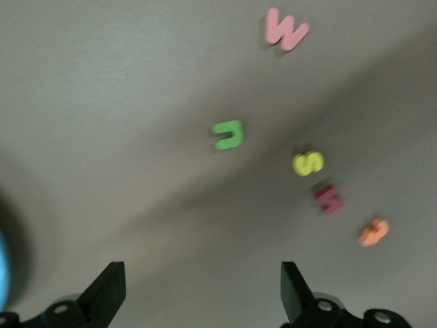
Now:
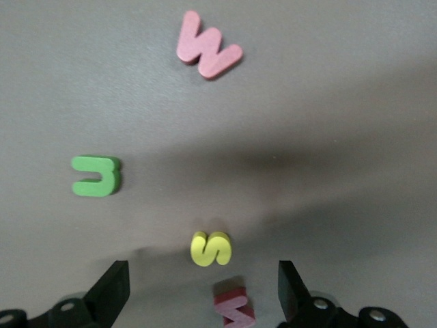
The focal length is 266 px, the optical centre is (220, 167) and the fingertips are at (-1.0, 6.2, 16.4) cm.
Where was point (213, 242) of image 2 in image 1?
[311, 157]
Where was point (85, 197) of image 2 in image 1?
[225, 150]
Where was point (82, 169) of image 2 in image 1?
[220, 132]
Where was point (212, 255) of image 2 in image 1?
[310, 167]
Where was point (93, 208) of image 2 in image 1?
[229, 157]
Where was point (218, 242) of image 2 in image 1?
[314, 156]
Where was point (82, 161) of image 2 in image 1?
[219, 126]
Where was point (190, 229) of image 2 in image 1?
[291, 154]
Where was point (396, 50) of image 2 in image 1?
out of view
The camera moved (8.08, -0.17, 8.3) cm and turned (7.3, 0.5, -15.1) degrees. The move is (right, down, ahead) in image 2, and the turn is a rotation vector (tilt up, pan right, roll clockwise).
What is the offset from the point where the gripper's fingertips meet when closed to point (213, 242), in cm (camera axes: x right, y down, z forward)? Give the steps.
In image 1: (311, 157)
Lens distortion: small
Corrected for the turn = (311, 157) rotated by (-7.3, -0.5, 15.1) degrees = (304, 215)
Disparity in x = 304 - 213 = 91 px
Pixels from centre = 304 - 220 = 84 px
Depth = (focal length * move right - pixels from centre * move ahead) / disparity = (266 * 8.08 - 84 * 8.3) / 91 = (2149.28 - 697.2) / 91 = 1452.08 / 91 = 16.0 cm
Right of the camera = (x - centre x) * depth / focal length = (213 - 220) * 16.0 / 266 = -0.4 cm
Down from the camera = (y - centre y) * depth / focal length = (242 - 167) * 16.0 / 266 = 4.5 cm
Offset = (right, down, depth) - fingertips = (-0.4, 4.5, 16.0) - (-1.0, 6.2, 16.4) = (0.6, -1.7, -0.4) cm
Would closing now pinch that exact spot? maybe
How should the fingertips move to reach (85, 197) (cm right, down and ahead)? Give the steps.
In image 1: (225, 150)
Lens distortion: small
Corrected for the turn = (225, 150) rotated by (-7.3, -0.5, 15.1) degrees = (223, 185)
Disparity in x = 223 - 85 = 138 px
Pixels from centre = 223 - 220 = 3 px
Depth = (focal length * move right - pixels from centre * move ahead) / disparity = (266 * 8.08 - 3 * 8.3) / 138 = (2149.28 - 24.9) / 138 = 2124.38 / 138 = 15.4 cm
Right of the camera = (x - centre x) * depth / focal length = (85 - 220) * 15.4 / 266 = -7.8 cm
Down from the camera = (y - centre y) * depth / focal length = (197 - 167) * 15.4 / 266 = 1.7 cm
Offset = (right, down, depth) - fingertips = (-7.8, 1.7, 15.4) - (-1.0, 6.2, 16.4) = (-6.8, -4.5, -1.0) cm
Would closing now pinch that exact spot? no
